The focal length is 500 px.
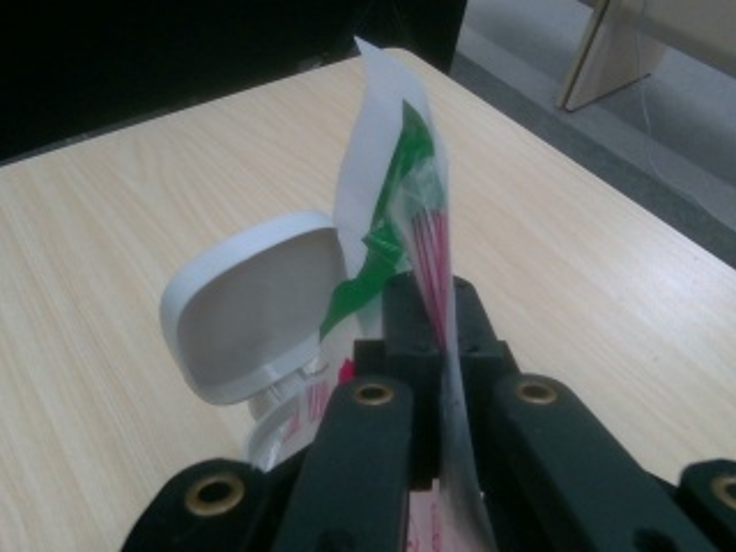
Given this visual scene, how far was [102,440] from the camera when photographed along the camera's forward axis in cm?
29.3

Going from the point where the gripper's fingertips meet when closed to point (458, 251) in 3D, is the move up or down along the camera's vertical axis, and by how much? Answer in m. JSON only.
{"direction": "up", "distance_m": 0.026}

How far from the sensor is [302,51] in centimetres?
79.9

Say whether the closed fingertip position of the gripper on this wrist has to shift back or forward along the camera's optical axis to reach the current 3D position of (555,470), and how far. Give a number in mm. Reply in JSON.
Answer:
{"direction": "back", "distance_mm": 57}

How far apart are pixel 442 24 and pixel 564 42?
1.139 meters

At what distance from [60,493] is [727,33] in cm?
166.5

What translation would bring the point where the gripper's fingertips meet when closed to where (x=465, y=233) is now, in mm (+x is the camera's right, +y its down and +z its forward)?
(72, -42, 309)

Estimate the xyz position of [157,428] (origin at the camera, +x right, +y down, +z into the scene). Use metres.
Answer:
(-0.126, 0.091, 0.300)

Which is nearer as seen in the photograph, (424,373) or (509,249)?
(424,373)

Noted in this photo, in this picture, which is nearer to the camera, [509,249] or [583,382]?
[583,382]

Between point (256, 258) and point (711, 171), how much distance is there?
180.4 cm

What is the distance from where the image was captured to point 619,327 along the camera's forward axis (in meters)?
0.372

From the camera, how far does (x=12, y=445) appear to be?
28.8 cm

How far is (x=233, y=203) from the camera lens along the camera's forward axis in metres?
0.423

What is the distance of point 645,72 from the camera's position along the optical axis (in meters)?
1.792

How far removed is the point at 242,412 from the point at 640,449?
0.252 m

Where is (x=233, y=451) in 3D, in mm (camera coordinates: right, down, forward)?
(-79, 103, 295)

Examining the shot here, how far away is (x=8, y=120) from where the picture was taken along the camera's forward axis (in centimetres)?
58.8

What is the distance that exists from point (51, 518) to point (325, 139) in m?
0.365

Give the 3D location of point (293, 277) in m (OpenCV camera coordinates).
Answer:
(-0.026, 0.000, 0.178)

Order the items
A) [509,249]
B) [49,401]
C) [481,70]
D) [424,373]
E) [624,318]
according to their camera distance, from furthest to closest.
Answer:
[481,70]
[509,249]
[624,318]
[49,401]
[424,373]

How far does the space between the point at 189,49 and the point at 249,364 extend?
617 millimetres

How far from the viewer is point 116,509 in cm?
27.1

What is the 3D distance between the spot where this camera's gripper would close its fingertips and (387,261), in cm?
1.8

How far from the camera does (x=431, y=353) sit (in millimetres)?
80

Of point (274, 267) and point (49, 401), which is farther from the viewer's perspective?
point (49, 401)

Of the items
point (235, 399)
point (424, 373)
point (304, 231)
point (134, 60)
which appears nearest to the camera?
point (424, 373)
